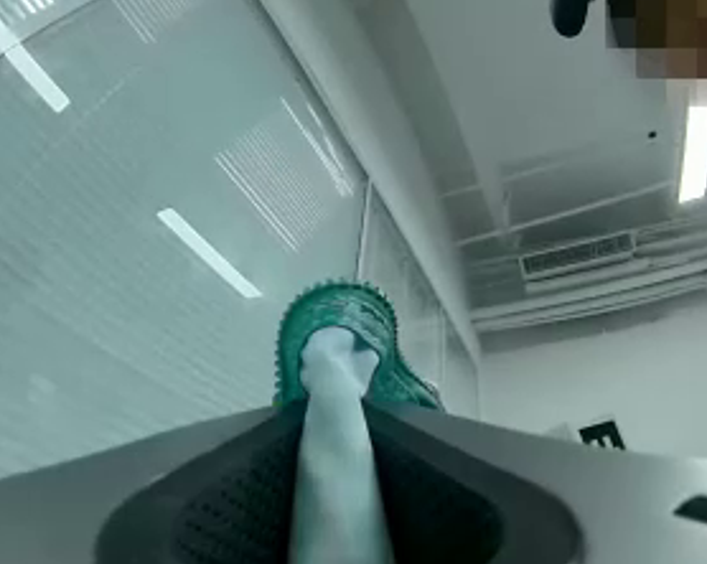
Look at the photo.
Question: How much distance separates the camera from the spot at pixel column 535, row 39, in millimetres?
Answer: Approximately 1876 millimetres

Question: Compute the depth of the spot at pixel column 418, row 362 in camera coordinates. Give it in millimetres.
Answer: Approximately 1822 millimetres

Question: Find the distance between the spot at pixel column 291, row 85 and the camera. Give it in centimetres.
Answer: Approximately 115.2 centimetres

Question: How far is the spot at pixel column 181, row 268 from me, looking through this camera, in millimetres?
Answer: Approximately 667 millimetres

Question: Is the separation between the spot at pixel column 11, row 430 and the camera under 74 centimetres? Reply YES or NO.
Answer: YES

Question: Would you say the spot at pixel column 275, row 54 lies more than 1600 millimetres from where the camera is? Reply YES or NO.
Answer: NO

